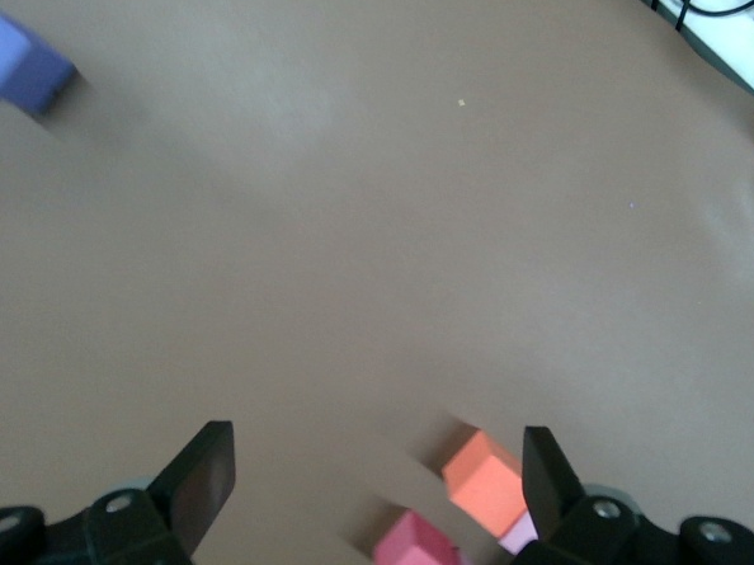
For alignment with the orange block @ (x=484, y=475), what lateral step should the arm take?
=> 3.1 inches right
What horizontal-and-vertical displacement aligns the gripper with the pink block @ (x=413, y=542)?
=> 0.5 inches right, 8.9 inches down
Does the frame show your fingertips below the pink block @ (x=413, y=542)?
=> no
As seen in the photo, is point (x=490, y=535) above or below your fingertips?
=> below
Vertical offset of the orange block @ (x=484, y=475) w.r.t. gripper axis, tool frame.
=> 6.2 inches down
